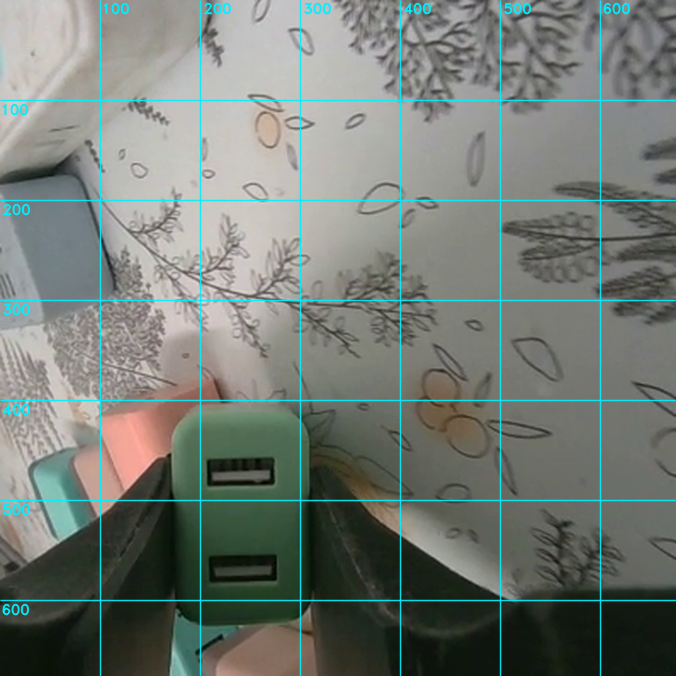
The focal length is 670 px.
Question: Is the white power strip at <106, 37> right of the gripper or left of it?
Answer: left

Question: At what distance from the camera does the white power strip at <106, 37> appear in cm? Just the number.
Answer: 12.0

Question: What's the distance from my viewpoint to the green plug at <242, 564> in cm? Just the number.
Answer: 12.4

